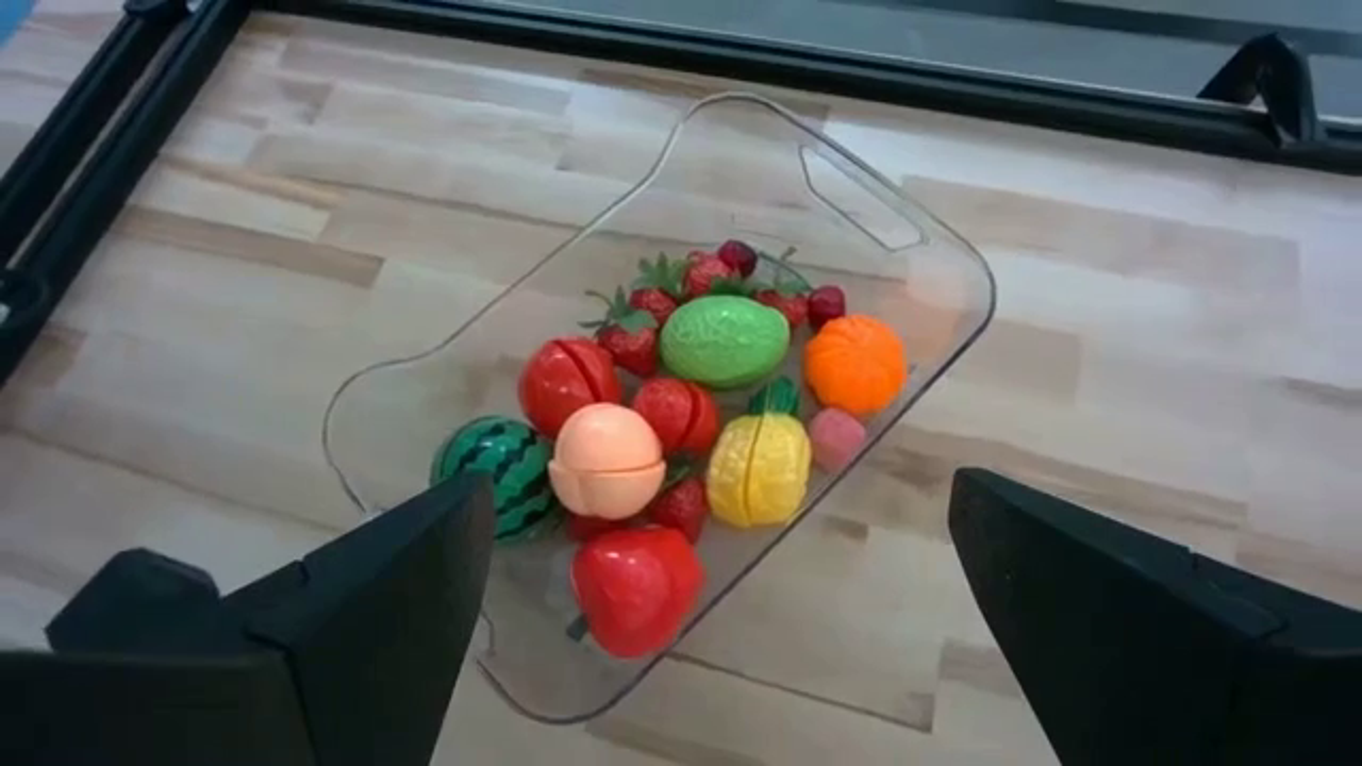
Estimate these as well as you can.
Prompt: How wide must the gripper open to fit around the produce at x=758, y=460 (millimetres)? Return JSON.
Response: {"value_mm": 45}

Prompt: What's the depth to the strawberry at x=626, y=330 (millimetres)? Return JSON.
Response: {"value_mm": 359}

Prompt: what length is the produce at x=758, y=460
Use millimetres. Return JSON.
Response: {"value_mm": 66}

